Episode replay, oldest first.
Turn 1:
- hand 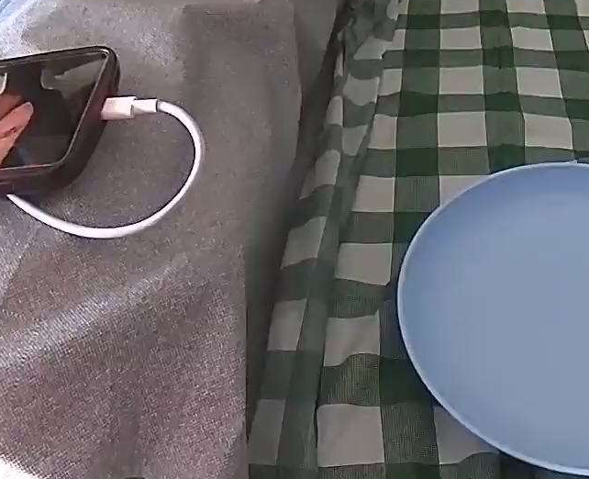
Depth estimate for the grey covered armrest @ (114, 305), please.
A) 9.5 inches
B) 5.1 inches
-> A
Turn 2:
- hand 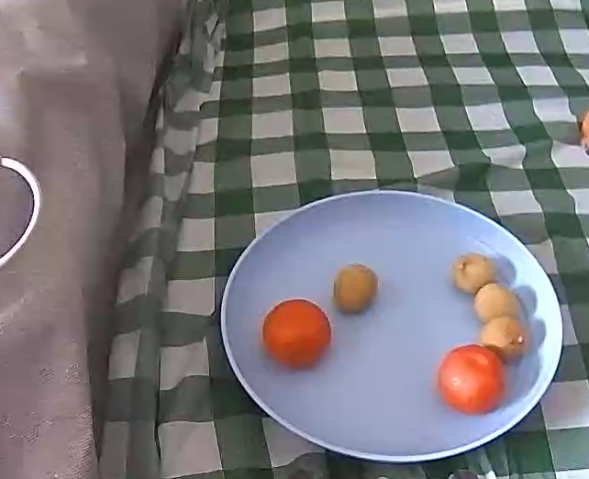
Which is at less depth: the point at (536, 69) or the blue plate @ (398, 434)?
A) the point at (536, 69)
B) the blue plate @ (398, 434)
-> B
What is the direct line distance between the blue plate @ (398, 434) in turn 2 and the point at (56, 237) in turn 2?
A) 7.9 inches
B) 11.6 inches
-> A
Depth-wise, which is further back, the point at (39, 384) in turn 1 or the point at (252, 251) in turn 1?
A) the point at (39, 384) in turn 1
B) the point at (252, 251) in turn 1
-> B
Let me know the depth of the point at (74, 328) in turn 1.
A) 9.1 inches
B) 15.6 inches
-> A
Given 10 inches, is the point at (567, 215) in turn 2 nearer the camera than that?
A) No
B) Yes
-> A
